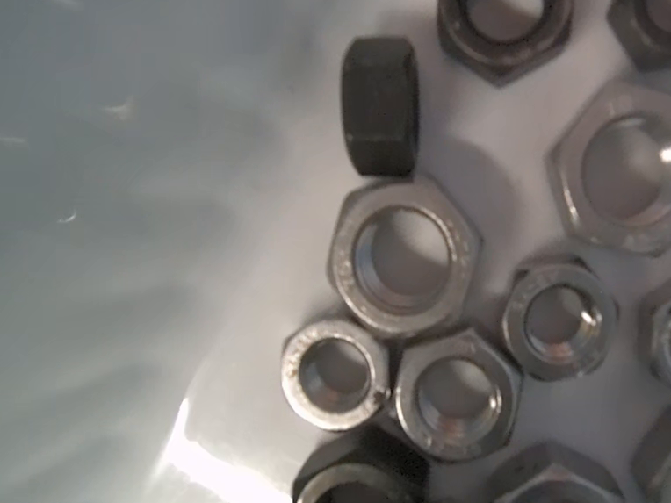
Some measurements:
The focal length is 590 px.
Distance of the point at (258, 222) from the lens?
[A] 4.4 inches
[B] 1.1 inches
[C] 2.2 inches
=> A
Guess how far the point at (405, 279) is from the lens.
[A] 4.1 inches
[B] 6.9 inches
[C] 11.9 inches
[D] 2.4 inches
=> A
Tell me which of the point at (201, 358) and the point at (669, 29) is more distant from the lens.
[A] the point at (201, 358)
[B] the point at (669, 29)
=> A
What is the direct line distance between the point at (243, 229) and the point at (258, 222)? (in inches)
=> 0.1 inches
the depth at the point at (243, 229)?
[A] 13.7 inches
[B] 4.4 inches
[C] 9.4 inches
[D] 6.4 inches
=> B
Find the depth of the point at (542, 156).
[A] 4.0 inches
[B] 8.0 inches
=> A
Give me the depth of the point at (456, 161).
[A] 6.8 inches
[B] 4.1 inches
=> B
